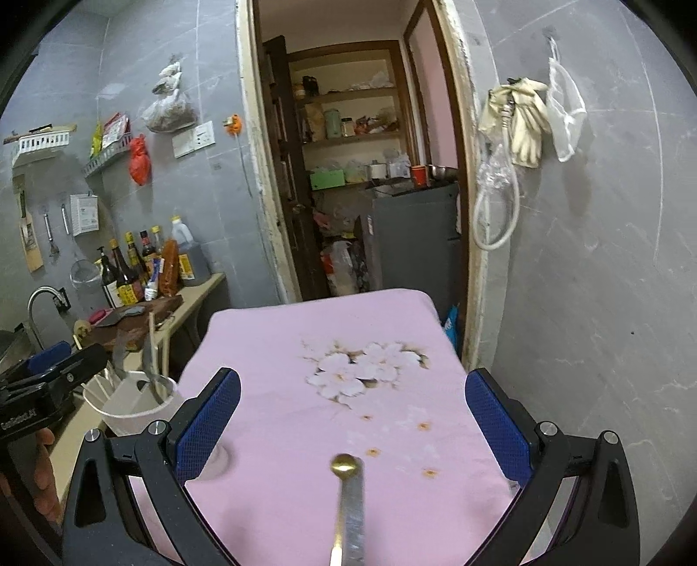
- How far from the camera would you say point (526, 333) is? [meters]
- 0.795m
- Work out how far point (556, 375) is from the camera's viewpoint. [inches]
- 23.9in
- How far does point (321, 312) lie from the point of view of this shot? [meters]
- 0.552m
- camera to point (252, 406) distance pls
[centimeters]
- 34.9cm
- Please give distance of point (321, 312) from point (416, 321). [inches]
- 7.7in
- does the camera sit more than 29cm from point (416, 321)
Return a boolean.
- true
